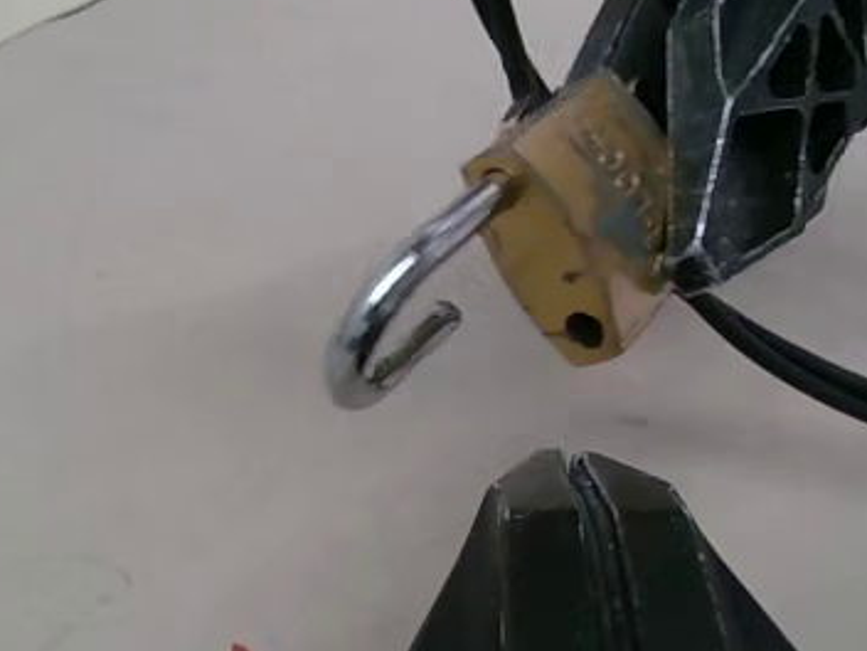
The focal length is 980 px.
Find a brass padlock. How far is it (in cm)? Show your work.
Pixel: (575, 237)
Endpoints: (522, 122), (656, 310)
Apparent size = √((656 − 522)² + (310 − 122)²) = 231 px
True size ≈ 2.3 cm
Distance from the camera = focal length × true size ÷ apparent size = 980 × 2.3 ÷ 231 = 9.8 cm
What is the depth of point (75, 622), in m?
0.194
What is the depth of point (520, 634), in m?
0.067
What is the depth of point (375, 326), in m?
0.089
